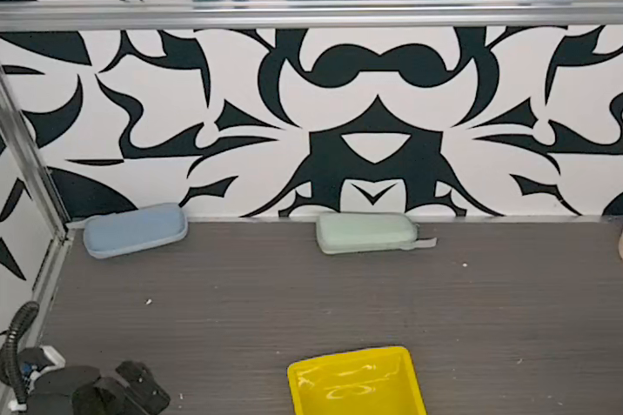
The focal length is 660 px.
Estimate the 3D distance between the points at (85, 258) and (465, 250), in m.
0.68
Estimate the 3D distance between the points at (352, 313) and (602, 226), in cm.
51.4
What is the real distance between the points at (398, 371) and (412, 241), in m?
0.29
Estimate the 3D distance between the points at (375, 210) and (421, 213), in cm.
9.0
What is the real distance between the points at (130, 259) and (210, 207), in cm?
18.1
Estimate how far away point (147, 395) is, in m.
0.72
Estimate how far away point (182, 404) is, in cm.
99.4
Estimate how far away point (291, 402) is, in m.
0.91
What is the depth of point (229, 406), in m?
1.01
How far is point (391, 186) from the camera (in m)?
1.22
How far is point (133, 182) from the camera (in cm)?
121.2
